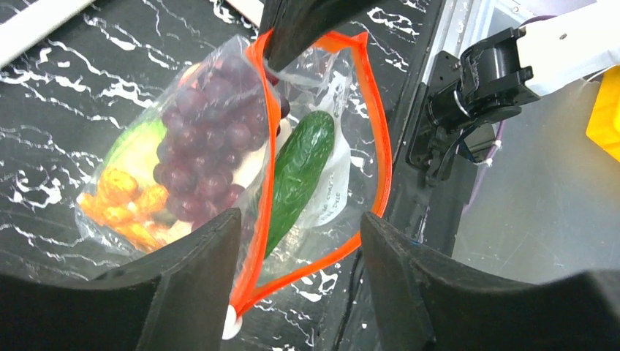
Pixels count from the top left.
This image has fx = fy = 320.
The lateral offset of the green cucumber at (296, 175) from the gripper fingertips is 0.4 cm to the left.
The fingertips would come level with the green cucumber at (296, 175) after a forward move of 7.9 cm.
